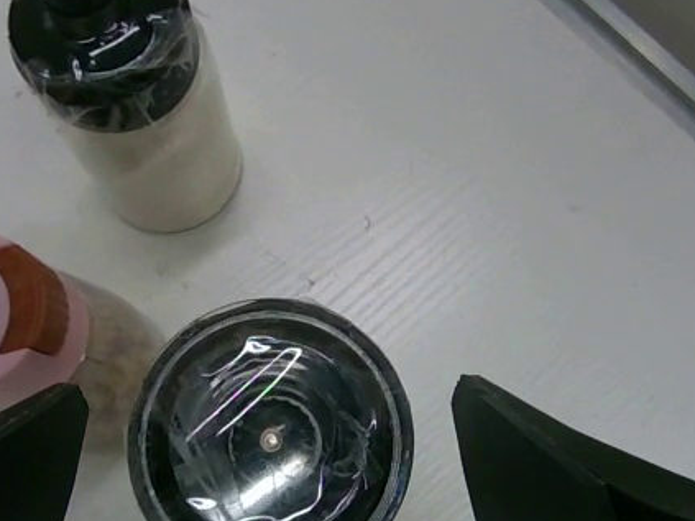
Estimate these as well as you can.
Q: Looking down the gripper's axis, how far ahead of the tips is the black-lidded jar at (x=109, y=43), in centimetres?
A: 10.0 centimetres.
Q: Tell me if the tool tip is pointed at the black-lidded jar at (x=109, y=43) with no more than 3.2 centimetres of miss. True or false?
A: False.
